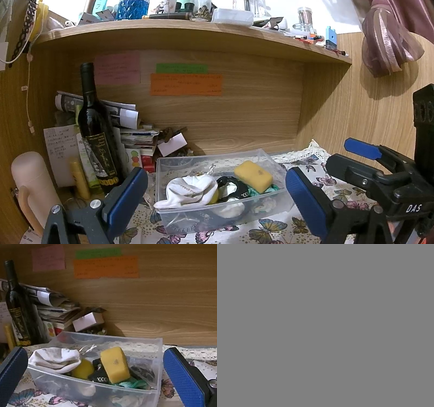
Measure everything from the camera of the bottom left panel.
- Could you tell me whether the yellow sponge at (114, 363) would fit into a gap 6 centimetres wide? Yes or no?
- Yes
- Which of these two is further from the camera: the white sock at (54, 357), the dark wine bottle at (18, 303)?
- The dark wine bottle, it's more distant.
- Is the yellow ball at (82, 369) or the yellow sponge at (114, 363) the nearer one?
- The nearer one is the yellow sponge.
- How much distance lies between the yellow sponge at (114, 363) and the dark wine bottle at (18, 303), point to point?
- Approximately 30.5 centimetres.
